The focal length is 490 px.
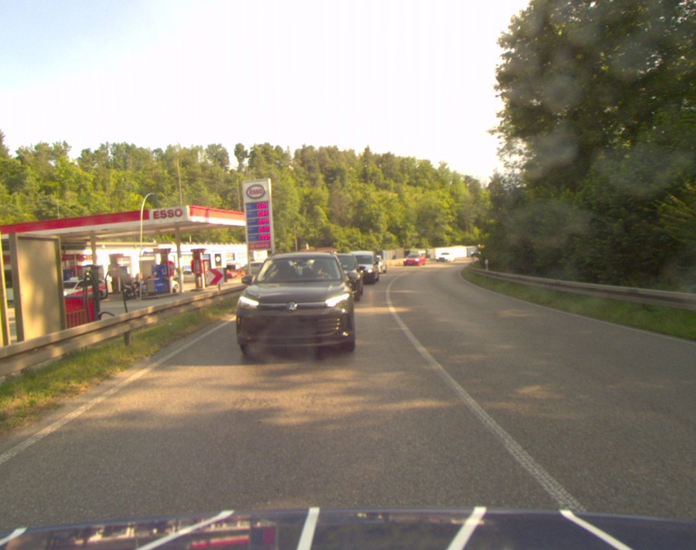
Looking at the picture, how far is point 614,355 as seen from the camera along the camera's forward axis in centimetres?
806

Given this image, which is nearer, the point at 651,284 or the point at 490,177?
the point at 651,284

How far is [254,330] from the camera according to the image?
7.00 metres

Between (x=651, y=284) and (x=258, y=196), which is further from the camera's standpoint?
(x=258, y=196)

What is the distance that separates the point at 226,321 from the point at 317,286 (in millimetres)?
4400

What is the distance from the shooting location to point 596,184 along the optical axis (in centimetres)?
1643

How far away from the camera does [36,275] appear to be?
24.7 feet

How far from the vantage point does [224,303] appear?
14.8 m

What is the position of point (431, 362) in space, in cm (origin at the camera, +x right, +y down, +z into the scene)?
(123, 131, 755)

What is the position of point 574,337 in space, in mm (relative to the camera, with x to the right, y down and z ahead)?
(4291, 1181, 9733)

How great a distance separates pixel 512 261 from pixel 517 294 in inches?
199

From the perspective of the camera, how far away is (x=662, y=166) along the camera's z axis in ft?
52.2

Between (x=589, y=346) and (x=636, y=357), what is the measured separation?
92 cm

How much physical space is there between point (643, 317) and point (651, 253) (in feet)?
16.7

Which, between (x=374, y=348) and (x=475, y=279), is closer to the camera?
(x=374, y=348)

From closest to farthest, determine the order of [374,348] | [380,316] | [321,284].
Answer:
[374,348] < [321,284] < [380,316]

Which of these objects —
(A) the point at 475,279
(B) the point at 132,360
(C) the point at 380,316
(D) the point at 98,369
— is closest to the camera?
(D) the point at 98,369

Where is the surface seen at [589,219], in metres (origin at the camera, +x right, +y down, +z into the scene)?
(7.58, -1.78, 16.07)

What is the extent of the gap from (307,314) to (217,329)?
5.19m

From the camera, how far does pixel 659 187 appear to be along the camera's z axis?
15238mm

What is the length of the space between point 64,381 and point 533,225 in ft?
67.2

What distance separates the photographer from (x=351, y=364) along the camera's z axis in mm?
7468

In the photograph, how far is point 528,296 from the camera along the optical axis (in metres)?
17.1
